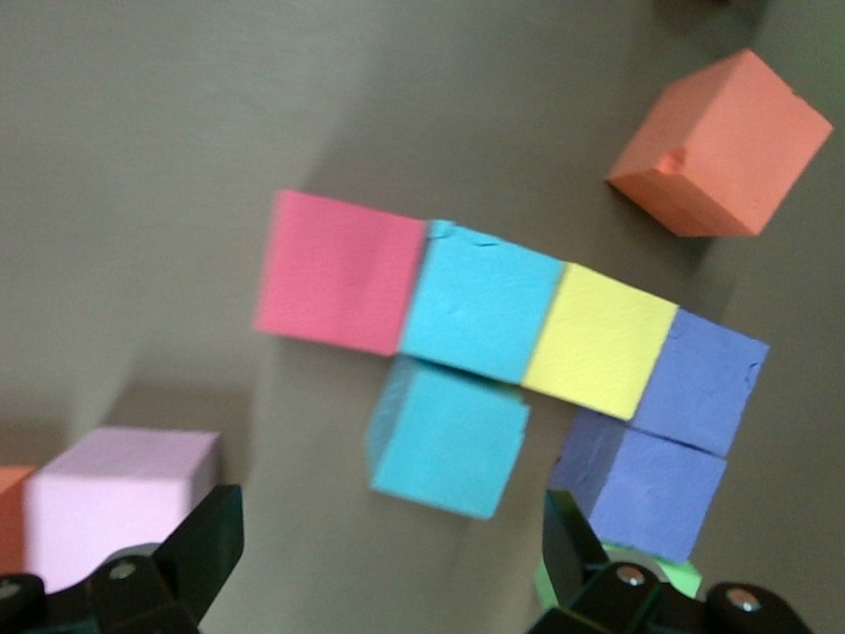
Looking at this frame, should the TCP go left to align with the blue block at (485,289)?
=> No.
Right or left: which way to slide the gripper toward the orange block at (726,141)?
=> Right.
Q: in the gripper's own frame, how should the end effector translate to align with the pink block at (341,260)?
=> 2.5 cm to the left, then 8.3 cm up.
